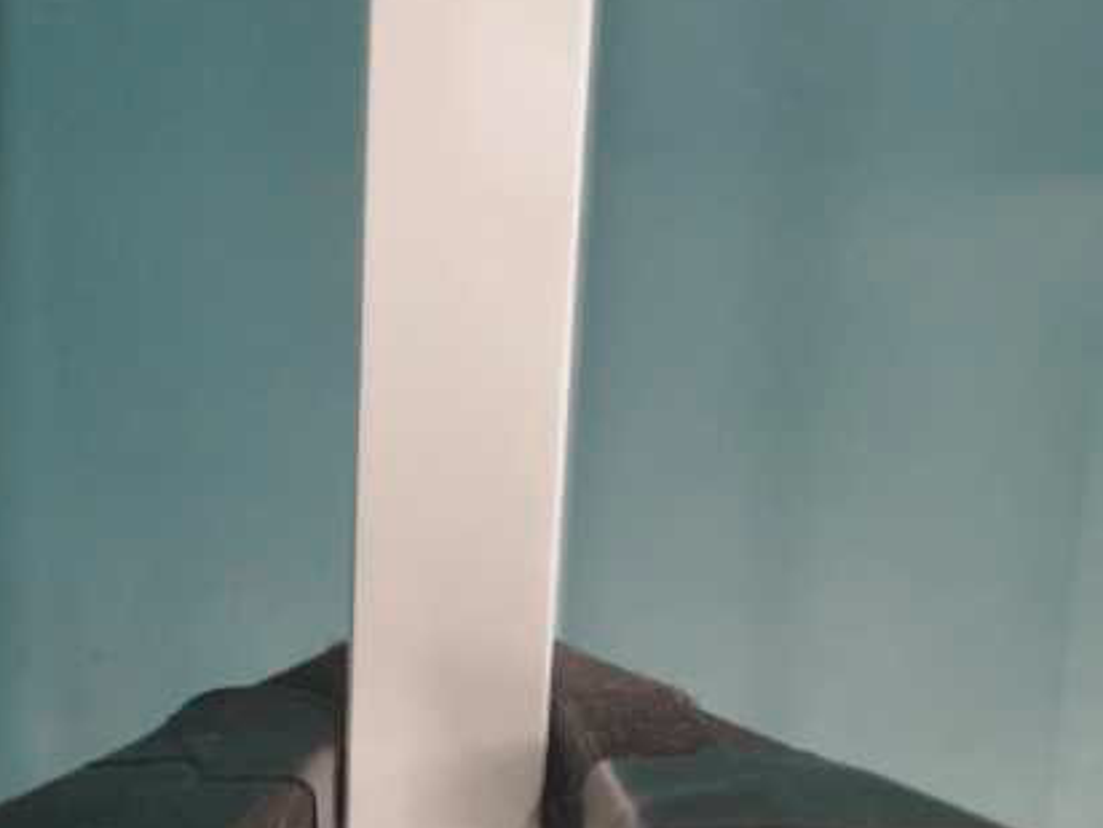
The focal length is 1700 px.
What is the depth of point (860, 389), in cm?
46.1
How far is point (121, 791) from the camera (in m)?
0.094
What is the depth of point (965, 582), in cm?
47.1
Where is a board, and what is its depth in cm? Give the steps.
Position in the image: (469, 341)
Opposite edges: (357, 545), (561, 551)
Size in the image = sqrt((561 - 357)^2 + (551 - 545)^2) = 204 px
Real size ≈ 1.4 cm
Distance = focal length * real size / size in the image = 1700 * 1.4 / 204 = 11.7 cm
